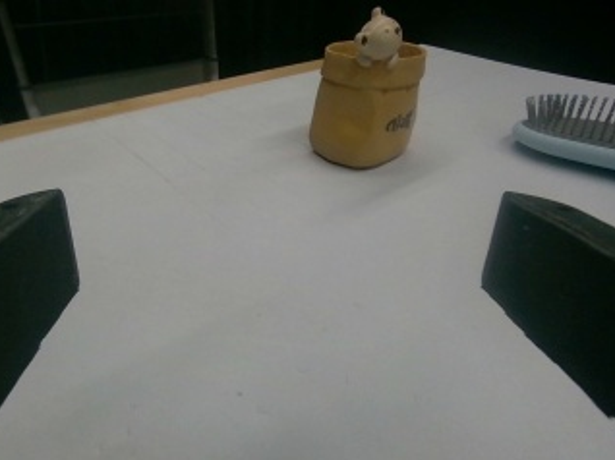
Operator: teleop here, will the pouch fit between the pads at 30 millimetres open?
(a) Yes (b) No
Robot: b
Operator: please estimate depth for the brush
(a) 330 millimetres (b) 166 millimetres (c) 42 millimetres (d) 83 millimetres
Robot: a
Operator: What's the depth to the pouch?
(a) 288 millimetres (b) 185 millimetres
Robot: a
